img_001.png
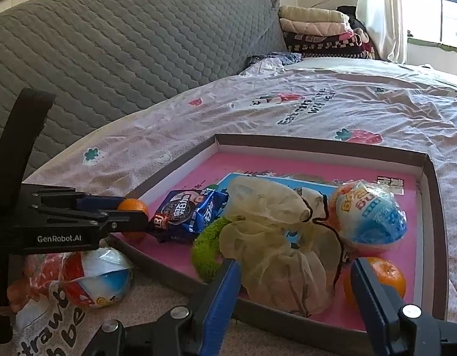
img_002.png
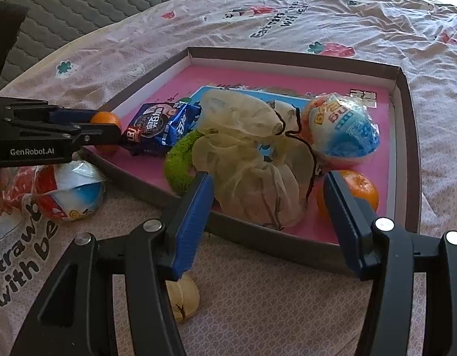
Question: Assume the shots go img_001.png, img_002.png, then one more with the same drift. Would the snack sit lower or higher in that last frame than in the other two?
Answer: higher

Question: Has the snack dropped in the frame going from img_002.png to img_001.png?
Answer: yes

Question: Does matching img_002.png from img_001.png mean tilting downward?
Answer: yes

